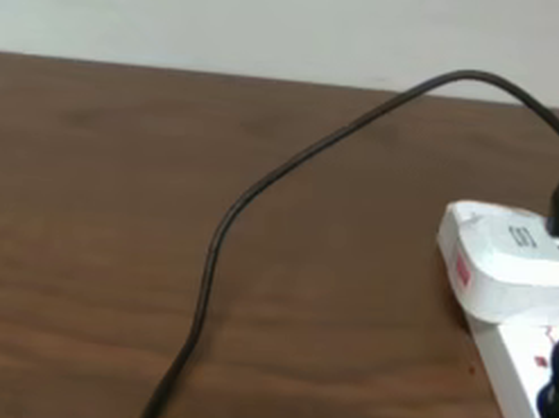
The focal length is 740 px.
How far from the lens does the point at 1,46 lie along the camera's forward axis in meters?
0.590

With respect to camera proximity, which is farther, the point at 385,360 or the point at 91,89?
the point at 91,89

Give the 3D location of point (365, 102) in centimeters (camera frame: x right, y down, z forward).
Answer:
(6.6, -8.5, 59.9)

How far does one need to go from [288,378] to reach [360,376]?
3.4 cm

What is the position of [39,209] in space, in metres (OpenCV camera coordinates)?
(-0.140, 0.000, 0.414)

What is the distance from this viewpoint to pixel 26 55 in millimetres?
593

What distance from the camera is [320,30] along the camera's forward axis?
0.599 metres

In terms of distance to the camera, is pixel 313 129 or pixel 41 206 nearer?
pixel 41 206

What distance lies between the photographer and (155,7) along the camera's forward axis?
58.3 cm

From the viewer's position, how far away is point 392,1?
1.931 feet

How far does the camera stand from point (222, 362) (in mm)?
340

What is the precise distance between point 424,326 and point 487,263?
5.5 centimetres

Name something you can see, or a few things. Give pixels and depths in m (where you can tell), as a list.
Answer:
- socket (526, 283): 0.343 m
- cable (207, 274)

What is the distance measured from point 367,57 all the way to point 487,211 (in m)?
0.269

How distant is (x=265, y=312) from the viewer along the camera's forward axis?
1.218ft

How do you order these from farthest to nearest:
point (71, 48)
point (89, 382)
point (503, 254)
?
1. point (71, 48)
2. point (503, 254)
3. point (89, 382)

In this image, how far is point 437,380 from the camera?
13.88 inches

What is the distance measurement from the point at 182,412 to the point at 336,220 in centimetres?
17.6
